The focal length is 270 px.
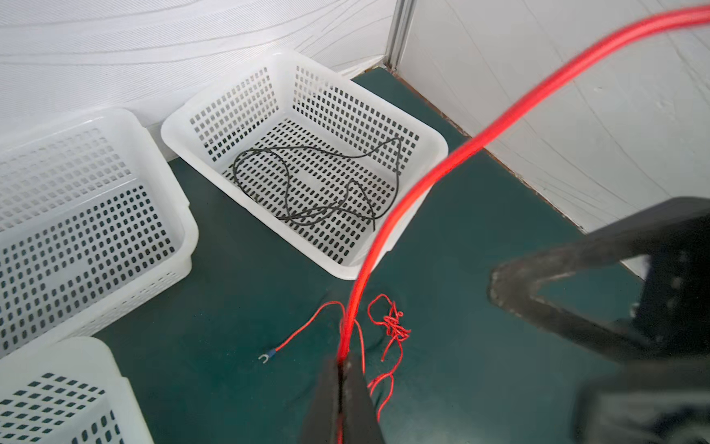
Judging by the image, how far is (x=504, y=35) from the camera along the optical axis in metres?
0.494

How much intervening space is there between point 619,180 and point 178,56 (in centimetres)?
71.4

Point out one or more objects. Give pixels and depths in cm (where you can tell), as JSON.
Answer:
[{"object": "black cable", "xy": [313, 180]}, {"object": "red cable", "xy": [461, 155]}, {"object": "small fork terminal", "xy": [265, 356], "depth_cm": 34.0}]

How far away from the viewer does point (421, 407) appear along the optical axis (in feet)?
1.135

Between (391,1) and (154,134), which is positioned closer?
(154,134)

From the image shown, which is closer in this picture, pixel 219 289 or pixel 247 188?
pixel 219 289

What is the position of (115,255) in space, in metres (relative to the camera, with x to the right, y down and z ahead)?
(-0.340, 0.044, 0.366)

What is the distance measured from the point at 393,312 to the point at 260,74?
0.421m

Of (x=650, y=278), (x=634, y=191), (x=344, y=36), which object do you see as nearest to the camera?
(x=650, y=278)

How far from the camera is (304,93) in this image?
494mm

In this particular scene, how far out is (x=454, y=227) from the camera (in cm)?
47.1

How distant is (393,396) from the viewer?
346 mm

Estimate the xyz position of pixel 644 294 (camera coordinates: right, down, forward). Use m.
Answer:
(0.113, 0.027, 0.117)

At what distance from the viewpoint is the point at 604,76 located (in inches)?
16.78

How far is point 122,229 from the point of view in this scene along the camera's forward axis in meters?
0.382

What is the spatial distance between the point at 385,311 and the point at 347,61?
0.508 meters

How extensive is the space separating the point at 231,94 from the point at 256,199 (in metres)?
0.163

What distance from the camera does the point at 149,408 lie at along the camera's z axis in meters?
0.301
